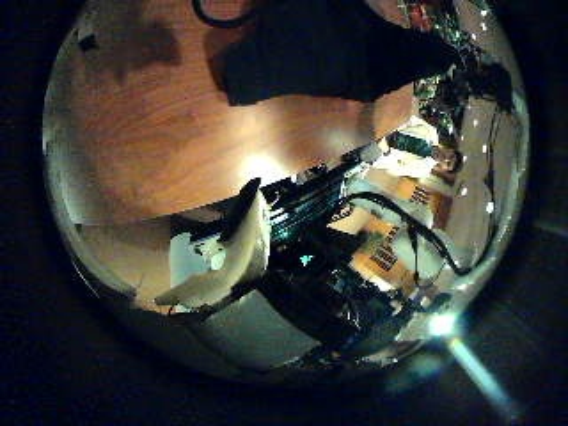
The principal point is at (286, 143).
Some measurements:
Depth of the point at column 181, row 39 from the viewer?
A) 4.9 centimeters
B) 9.2 centimeters
B)
what is distance of the point at column 219, row 149 to the camera
A) 2.2 centimeters
B) 4.2 centimeters
C) 7.9 centimeters
D) 15.0 centimeters
D)
From the camera, how far is the point at column 362, row 256?
A) 183.5 centimeters
B) 289.9 centimeters
B)
For the log: distance between the point at column 215, row 123 and the point at column 219, row 149?
A) 6.1 centimeters
B) 3.2 centimeters
B)
What's the z-distance of the point at column 297, row 171 from the camera?
A) 22.7 centimeters
B) 37.1 centimeters
A)
The point at column 297, row 171 to the point at column 238, row 125, how far?
A) 20.2 centimeters
B) 12.5 centimeters
B)
Depth reading at the point at column 380, row 205?
A) 33.1 centimeters
B) 130.0 centimeters
C) 65.6 centimeters
A)
Less than 9 centimeters from the camera: is that where the point at column 238, row 125 is?
A) No
B) Yes
A)
